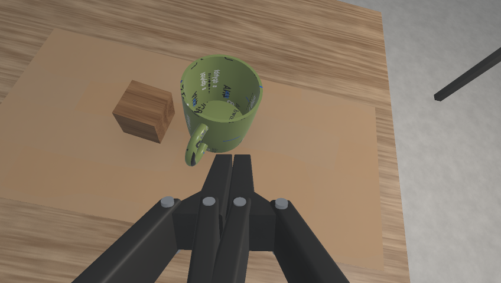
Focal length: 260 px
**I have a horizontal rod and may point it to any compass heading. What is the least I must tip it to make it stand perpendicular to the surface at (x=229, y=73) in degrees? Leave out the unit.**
1

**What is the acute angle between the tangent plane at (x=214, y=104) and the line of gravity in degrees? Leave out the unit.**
90

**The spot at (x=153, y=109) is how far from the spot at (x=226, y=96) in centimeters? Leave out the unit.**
9.5

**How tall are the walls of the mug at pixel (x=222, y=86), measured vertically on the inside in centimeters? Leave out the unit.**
7.8

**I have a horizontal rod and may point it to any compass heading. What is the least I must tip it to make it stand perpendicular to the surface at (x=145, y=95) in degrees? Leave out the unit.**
90

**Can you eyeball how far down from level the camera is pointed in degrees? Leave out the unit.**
64

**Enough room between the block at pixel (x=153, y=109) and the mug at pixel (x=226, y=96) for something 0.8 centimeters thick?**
Yep.

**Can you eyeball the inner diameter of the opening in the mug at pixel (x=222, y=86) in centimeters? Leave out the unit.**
7.5

